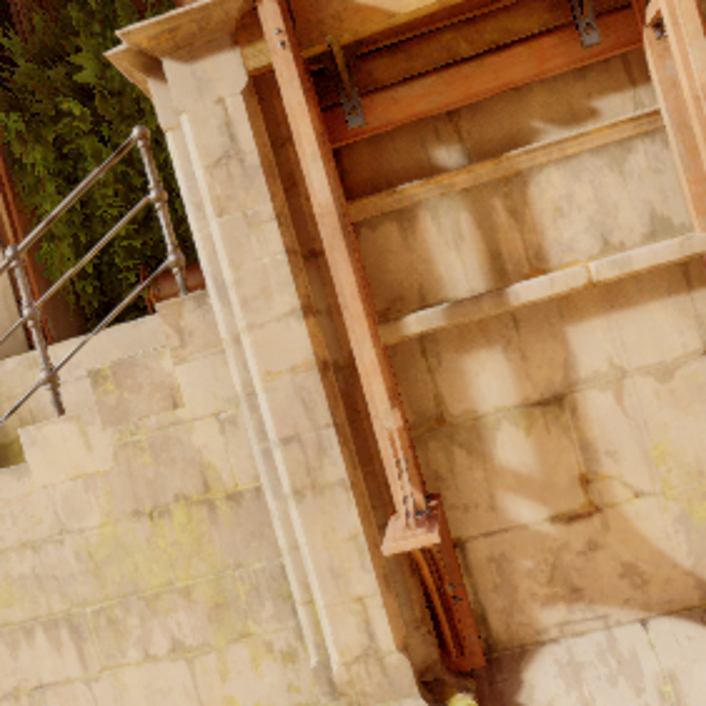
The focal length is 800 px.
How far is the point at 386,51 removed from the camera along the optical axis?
14.0ft

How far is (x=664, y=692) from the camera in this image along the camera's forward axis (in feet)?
12.7

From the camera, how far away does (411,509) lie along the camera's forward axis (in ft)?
11.4

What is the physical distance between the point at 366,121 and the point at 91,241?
502 cm

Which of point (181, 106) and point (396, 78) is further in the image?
point (396, 78)

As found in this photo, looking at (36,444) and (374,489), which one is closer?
(374,489)

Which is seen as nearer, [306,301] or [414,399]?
[306,301]

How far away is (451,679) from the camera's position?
13.3 ft

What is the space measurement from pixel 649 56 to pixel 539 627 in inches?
115

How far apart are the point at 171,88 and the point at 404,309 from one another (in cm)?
160

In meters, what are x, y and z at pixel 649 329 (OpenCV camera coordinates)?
(1.50, -0.11, 4.12)

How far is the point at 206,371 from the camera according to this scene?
425 centimetres

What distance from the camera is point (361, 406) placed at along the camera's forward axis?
4063mm

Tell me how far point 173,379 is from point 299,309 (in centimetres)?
85

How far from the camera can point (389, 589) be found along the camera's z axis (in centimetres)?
390

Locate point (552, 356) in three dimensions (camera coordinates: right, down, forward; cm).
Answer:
(102, 3, 417)

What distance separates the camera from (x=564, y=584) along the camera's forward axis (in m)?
4.14

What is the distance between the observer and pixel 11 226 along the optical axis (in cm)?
776

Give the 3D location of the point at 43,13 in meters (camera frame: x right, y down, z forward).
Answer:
(-3.60, -3.91, 9.42)

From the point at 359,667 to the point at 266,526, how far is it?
858mm

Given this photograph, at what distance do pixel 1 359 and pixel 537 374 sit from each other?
17.1 feet
